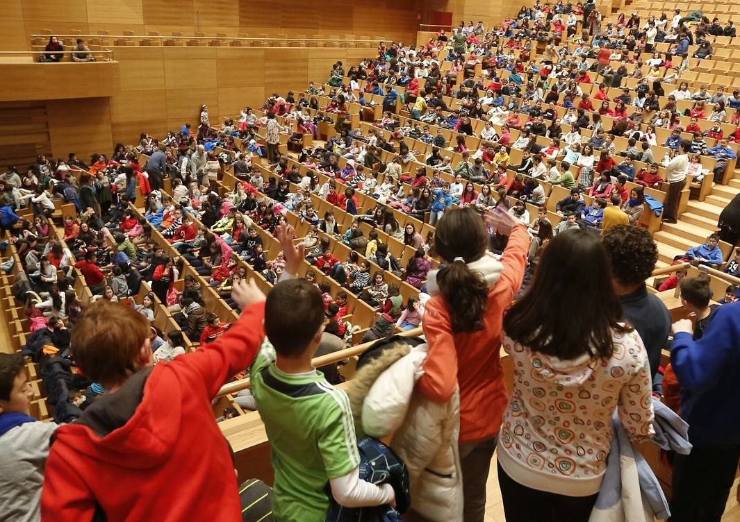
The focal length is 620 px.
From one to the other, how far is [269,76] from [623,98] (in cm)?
849

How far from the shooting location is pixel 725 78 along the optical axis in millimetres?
11089

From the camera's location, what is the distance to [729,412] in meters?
1.69

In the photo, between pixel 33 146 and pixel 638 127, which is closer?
pixel 638 127

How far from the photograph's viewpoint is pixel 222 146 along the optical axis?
12.5 m

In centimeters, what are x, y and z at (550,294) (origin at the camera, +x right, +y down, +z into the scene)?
(40, 8, 137)

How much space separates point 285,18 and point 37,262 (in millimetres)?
12167

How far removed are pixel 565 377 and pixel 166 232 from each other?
8.34m

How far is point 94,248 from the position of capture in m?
8.05

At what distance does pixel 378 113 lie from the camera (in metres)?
13.6

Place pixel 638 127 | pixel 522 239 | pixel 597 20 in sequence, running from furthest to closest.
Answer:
pixel 597 20 → pixel 638 127 → pixel 522 239

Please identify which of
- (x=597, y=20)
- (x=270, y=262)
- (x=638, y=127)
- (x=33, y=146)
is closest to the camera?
(x=270, y=262)

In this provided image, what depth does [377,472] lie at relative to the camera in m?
1.34

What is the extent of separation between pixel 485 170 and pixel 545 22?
8847 mm

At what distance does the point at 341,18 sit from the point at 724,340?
60.6ft

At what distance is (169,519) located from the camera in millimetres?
1199

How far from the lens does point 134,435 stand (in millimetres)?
1121

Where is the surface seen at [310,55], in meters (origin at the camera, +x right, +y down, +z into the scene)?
(-1.49, -5.19, 15.99)

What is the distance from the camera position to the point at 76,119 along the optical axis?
12.4m

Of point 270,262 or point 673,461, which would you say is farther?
point 270,262

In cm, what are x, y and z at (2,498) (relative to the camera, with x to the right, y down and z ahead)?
(-74, 48, 127)

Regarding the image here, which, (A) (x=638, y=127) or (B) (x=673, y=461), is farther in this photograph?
(A) (x=638, y=127)

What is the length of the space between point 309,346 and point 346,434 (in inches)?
7.8
